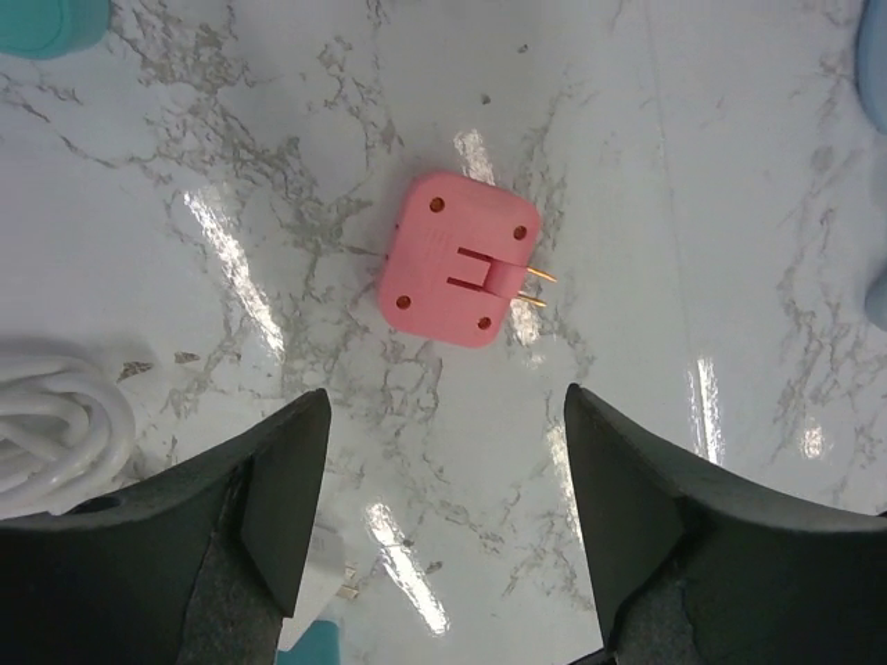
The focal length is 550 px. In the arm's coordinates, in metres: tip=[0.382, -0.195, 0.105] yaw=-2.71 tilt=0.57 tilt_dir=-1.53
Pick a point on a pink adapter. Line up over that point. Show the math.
Pink adapter: pixel (453, 273)
Where the gripper would land: (403, 318)
Offset right in the image ≈ 0.021 m
Offset up in the image ≈ 0.017 m
Image right, in the arm's axes = (cos(yaw), sin(yaw)) = (cos(-2.71), sin(-2.71)) = (-0.908, -0.418)
Image up, in the arm's axes = (-sin(yaw), cos(yaw)) = (0.418, -0.908)
Move = offset right * image right + offset up * image up = 0.021 * (-0.908, -0.418) + 0.017 * (0.418, -0.908) = (-0.012, -0.024) m
New position = tip + move = (0.382, -0.195) + (-0.012, -0.024) = (0.370, -0.219) m
Distance to move = sqrt((-0.012)^2 + (-0.024)^2) = 0.027 m
Already lined up (within 0.02 m)? 0.027 >= 0.02, so no
